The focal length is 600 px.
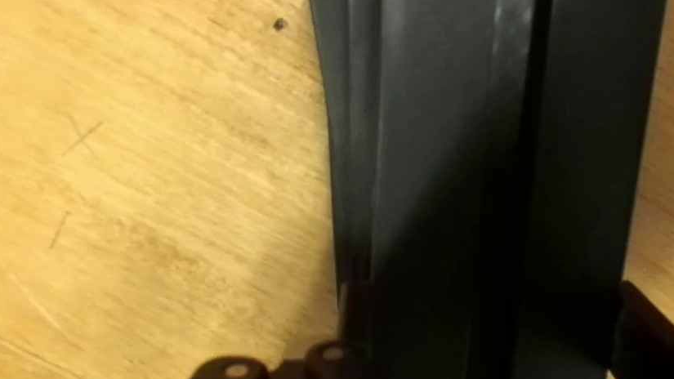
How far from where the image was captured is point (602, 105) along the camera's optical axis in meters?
0.130

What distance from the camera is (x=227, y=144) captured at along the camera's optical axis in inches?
8.81

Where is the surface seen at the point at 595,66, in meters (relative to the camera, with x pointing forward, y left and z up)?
(0.128, -0.056, 0.027)

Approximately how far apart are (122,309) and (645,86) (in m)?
0.201

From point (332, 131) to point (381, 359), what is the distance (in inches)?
3.29

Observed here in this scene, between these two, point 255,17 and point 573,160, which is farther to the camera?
point 255,17

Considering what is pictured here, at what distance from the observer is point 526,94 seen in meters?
0.135

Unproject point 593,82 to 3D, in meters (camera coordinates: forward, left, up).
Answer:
(0.129, -0.056, 0.023)

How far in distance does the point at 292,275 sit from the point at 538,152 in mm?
126

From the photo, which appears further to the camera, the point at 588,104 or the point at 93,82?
the point at 93,82

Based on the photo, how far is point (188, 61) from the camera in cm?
21.8

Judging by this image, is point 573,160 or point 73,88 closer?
point 573,160

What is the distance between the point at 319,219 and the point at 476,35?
115mm

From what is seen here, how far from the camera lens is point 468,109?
0.131 metres

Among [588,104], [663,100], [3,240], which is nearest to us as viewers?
[588,104]

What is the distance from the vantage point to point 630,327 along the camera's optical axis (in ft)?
0.452

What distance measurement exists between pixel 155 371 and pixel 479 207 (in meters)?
0.168

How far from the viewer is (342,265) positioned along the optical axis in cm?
21.9

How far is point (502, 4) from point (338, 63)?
6.8cm

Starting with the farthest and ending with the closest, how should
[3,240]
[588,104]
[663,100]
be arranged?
[3,240]
[663,100]
[588,104]

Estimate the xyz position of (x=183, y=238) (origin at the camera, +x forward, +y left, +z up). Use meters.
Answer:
(0.232, 0.058, -0.019)

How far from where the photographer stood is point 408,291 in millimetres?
142

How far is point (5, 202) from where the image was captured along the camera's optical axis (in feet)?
0.767
